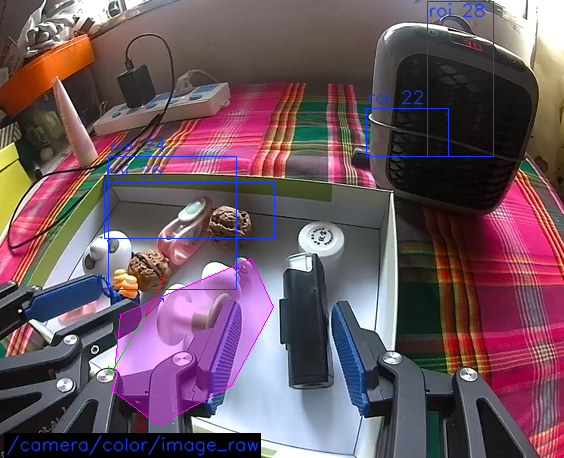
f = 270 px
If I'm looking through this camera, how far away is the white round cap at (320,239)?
0.149 metres
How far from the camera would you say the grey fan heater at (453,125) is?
0.126 metres
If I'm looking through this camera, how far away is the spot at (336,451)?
0.090 metres
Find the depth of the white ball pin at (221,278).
0.134 metres
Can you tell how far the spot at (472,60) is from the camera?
0.096 metres
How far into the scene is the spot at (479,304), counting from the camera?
0.128 metres
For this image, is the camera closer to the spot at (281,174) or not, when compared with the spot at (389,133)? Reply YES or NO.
NO
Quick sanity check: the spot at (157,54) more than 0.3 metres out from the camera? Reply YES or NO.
YES
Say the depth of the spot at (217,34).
0.379 metres
